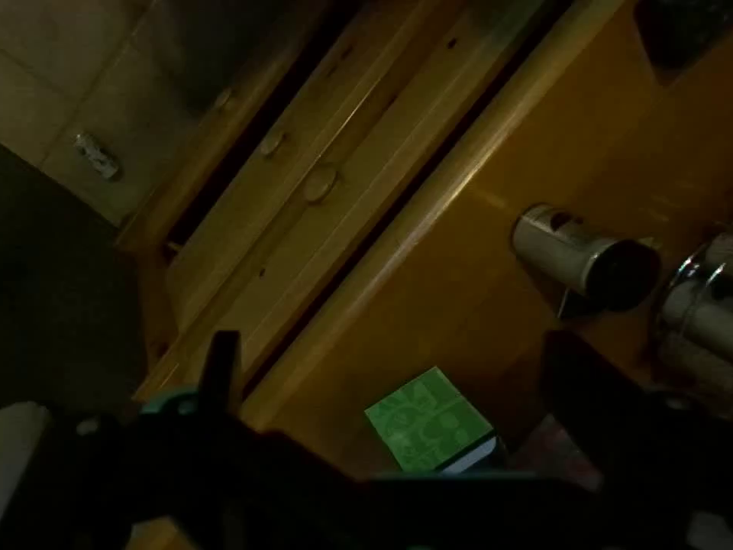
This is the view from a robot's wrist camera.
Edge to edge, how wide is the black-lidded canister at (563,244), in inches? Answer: Somewhere near 1.5 in.
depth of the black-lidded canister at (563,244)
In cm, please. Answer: I'd say 37.2 cm.
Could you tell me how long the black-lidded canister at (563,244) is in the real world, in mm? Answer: It comes to about 100 mm.
